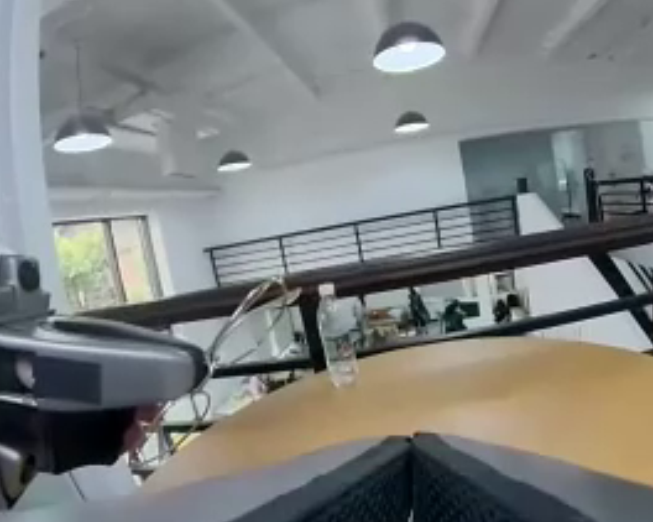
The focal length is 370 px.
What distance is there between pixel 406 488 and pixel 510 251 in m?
0.840

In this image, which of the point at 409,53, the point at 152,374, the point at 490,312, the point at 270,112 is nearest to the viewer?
the point at 152,374

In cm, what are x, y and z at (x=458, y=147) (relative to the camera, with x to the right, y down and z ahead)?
(197.7, -176.6, 530.2)

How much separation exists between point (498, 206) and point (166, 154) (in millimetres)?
4527

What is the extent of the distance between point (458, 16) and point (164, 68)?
3.808m

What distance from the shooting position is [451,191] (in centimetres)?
540.9

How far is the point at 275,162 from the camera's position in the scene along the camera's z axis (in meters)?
6.014

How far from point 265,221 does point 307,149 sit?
1334 mm

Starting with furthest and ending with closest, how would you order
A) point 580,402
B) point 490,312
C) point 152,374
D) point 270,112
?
point 270,112
point 490,312
point 580,402
point 152,374

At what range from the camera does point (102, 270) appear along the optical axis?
5.590 metres

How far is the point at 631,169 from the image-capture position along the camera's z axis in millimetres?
4597

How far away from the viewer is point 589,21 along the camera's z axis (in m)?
3.826

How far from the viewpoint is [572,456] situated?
392 mm

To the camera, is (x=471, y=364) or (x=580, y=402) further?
(x=471, y=364)

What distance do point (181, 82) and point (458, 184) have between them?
4184 millimetres

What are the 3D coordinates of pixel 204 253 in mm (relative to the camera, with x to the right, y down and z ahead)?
(-2135, -123, 6591)

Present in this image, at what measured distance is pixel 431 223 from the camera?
5.522 metres

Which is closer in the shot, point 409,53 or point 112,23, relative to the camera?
point 409,53

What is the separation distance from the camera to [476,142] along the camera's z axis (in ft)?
17.132

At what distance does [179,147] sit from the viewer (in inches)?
156.32

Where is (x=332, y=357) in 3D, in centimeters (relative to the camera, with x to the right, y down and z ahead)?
(0.9, 20.6, 79.5)

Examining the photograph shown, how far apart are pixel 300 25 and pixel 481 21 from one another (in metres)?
2.373

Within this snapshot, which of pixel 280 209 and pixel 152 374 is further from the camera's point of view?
pixel 280 209
